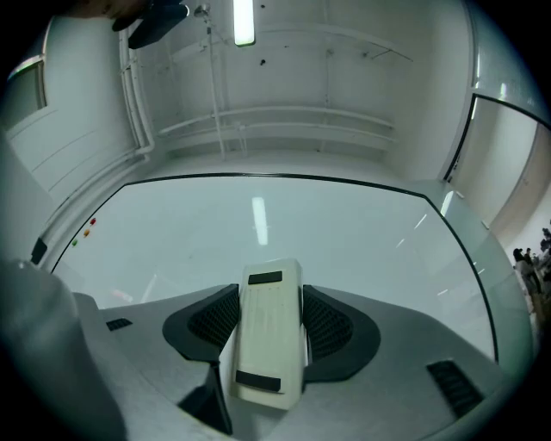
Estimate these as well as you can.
Looking at the eraser at <268, 331> and pixel <237, 161>, the camera sits closer to the eraser at <268, 331>.
The Euclidean distance from the board at <259, 224> to the eraser at <268, 331> measures 144 mm.
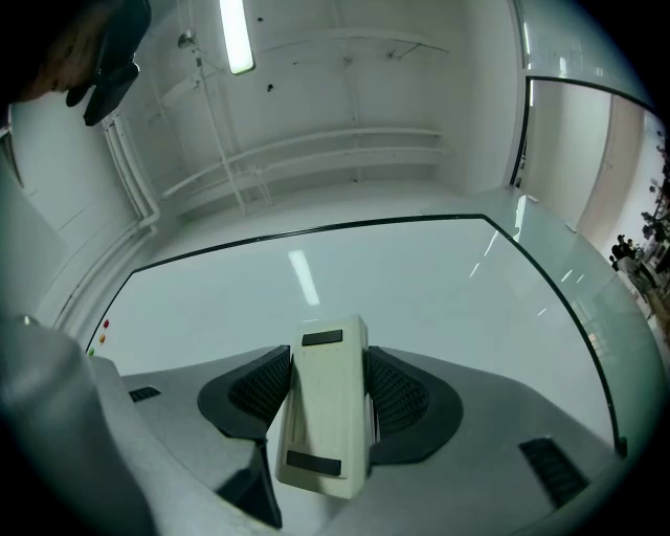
Looking at the eraser at <326, 407> and the board at <345, 283>, the camera sits closer to the eraser.
The Euclidean distance from the board at <345, 283> to the eraser at <326, 407> measures 157 mm.
